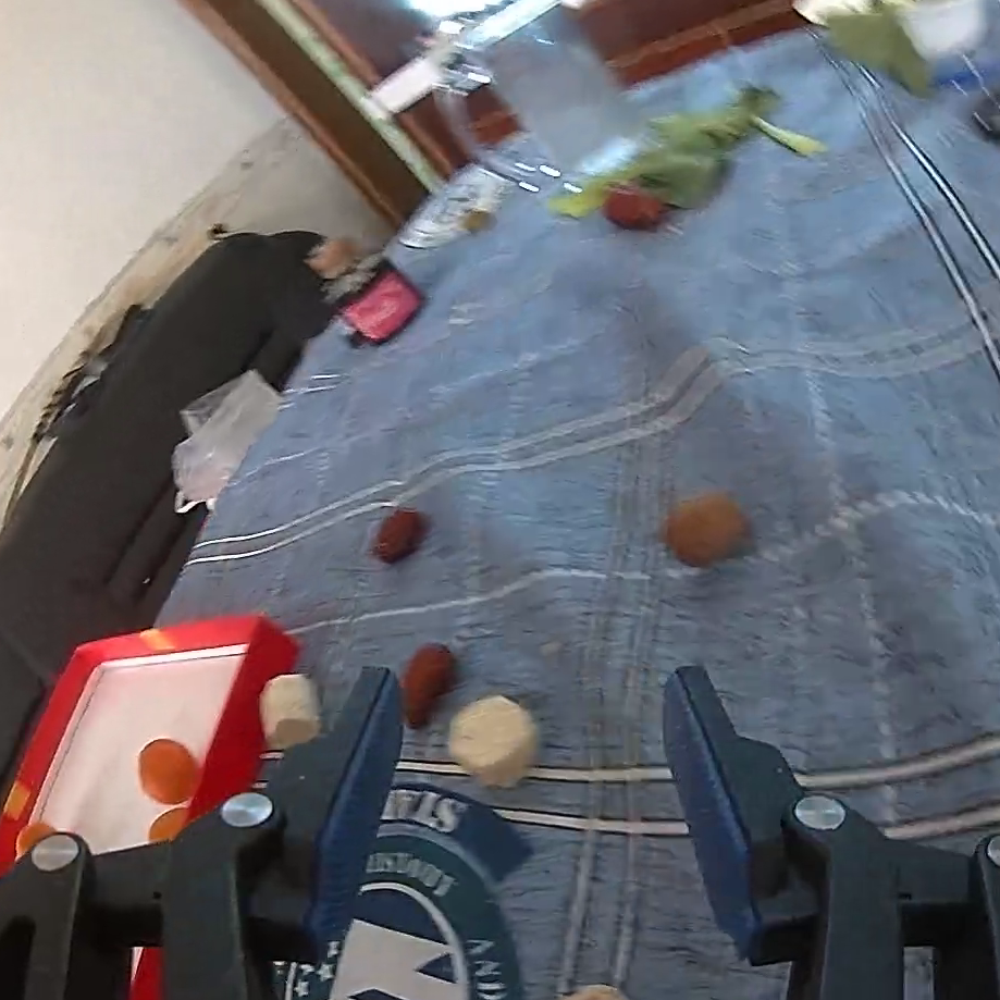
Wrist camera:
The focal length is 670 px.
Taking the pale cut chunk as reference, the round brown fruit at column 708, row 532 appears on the right side in the photo.
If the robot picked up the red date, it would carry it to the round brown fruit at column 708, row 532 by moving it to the right in the frame.
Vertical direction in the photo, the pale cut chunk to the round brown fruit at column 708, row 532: up.
